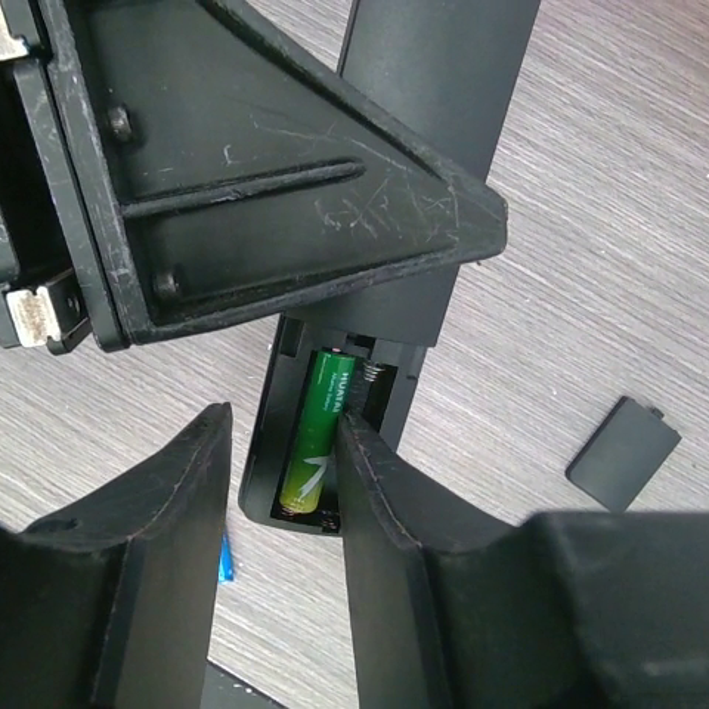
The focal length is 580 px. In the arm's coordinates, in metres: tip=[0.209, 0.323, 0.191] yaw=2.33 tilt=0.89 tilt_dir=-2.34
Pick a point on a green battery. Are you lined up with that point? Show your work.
Green battery: pixel (319, 429)
Spot straight below the gripper: (280, 423)
Error right in the picture ≈ 0.009 m
Error up in the picture ≈ 0.000 m
Picture right, in the arm's axes = (cos(yaw), sin(yaw)) = (cos(2.33), sin(2.33)) = (-0.688, 0.725)
Picture up, in the arm's axes = (-sin(yaw), cos(yaw)) = (-0.725, -0.688)
Move = error right × picture right + error up × picture up = 0.009 × (-0.688, 0.725) + 0.000 × (-0.725, -0.688) = (-0.006, 0.007) m
Target = tip + move = (0.209, 0.323) + (-0.006, 0.007) = (0.203, 0.330) m
Distance to move = √((-0.006)² + 0.007²) = 0.009 m
Lined up (within 0.02 m)? 0.009 < 0.02, so yes
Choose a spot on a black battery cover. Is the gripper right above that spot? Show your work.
Black battery cover: pixel (622, 454)
Spot straight below the gripper: (280, 423)
Error right in the picture ≈ 0.173 m
Error up in the picture ≈ -0.034 m
Picture right, in the arm's axes = (cos(yaw), sin(yaw)) = (cos(2.33), sin(2.33)) = (-0.688, 0.725)
Picture up, in the arm's axes = (-sin(yaw), cos(yaw)) = (-0.725, -0.688)
Move = error right × picture right + error up × picture up = 0.173 × (-0.688, 0.725) + (-0.034) × (-0.725, -0.688) = (-0.094, 0.149) m
Target = tip + move = (0.209, 0.323) + (-0.094, 0.149) = (0.115, 0.472) m
Distance to move = √((-0.094)² + 0.149²) = 0.176 m
Lined up (within 0.02 m)? 0.176 ≥ 0.02, so no
